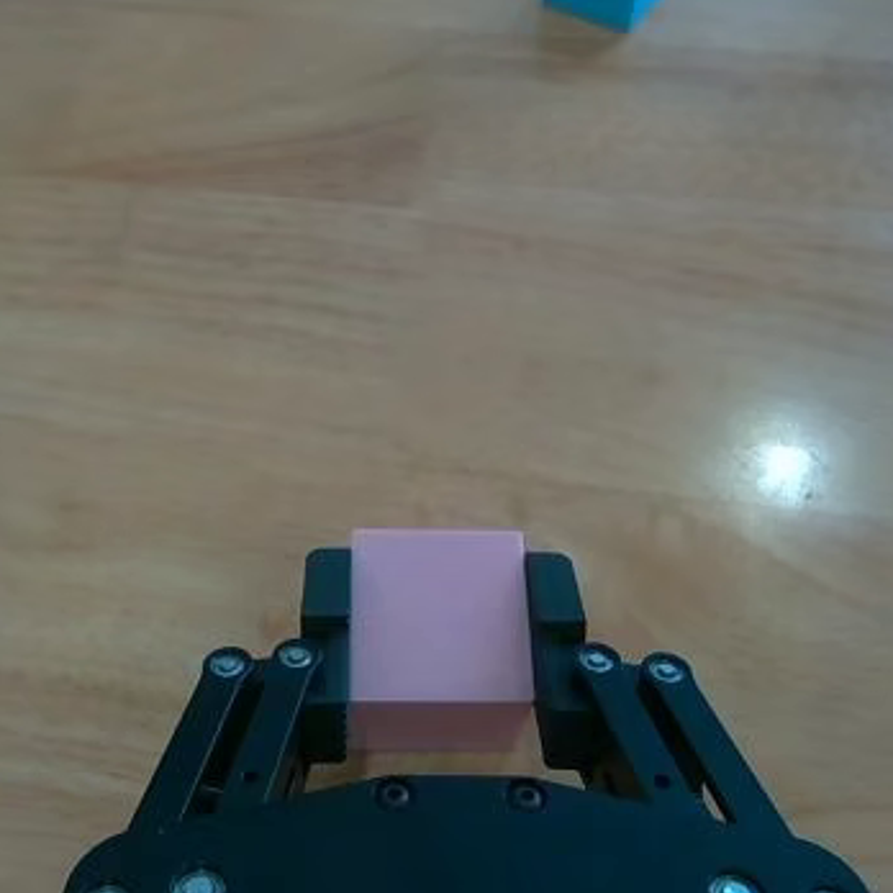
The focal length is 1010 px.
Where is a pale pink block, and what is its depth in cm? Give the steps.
Location: (442, 614)
Edge pixels: (441, 532), (441, 748)
Size in pixels = 748 - 532 = 216 px
Real size ≈ 3.5 cm
Depth = focal length × real size / size in pixels = 1010 × 3.5 / 216 = 16.4 cm
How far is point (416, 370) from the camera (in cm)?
23.4
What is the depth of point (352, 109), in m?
0.289
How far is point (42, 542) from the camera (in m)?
0.212
